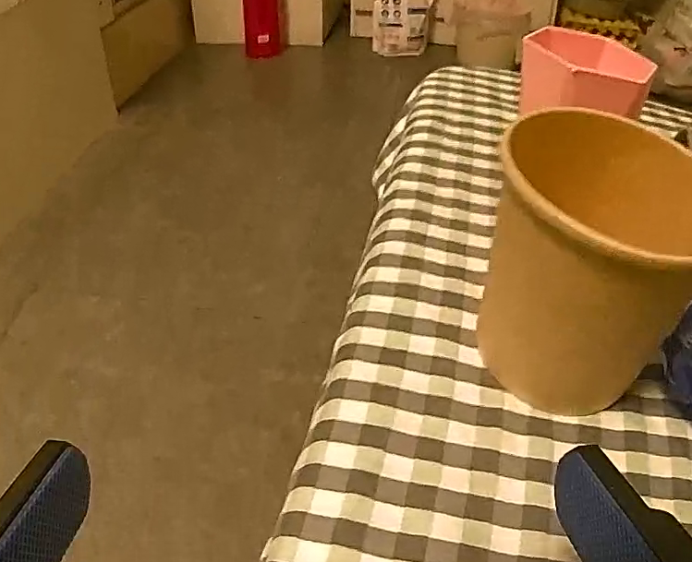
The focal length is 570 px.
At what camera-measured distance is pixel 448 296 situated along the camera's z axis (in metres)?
0.246

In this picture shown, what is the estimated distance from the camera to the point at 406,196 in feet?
0.982

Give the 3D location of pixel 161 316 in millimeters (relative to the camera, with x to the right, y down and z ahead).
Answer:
(-313, 60, 929)

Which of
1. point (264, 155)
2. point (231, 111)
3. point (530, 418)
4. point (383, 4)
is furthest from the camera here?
point (383, 4)

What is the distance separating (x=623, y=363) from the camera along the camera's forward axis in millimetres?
179

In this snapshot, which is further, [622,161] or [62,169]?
[62,169]

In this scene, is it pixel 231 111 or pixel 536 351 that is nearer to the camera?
pixel 536 351

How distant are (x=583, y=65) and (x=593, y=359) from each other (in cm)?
16.9

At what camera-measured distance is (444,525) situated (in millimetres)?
169

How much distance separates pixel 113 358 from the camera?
85.6cm

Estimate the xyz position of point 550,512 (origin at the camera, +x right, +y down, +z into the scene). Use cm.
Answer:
(7.0, 7.8, 17.2)

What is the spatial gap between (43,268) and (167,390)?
41.4 cm

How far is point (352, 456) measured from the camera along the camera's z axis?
0.615 ft

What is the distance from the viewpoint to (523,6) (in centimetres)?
165.9

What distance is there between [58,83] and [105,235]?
41.9 centimetres

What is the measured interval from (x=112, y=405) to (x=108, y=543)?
0.728ft

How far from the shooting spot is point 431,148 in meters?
0.339

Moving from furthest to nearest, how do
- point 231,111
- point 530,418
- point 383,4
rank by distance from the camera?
1. point 383,4
2. point 231,111
3. point 530,418

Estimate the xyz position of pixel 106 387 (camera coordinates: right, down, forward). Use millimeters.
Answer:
(-370, 165, 815)

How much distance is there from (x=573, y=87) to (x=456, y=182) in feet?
0.326

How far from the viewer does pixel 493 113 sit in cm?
38.0

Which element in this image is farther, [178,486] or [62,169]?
[62,169]

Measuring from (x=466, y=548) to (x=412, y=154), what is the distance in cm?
23.4
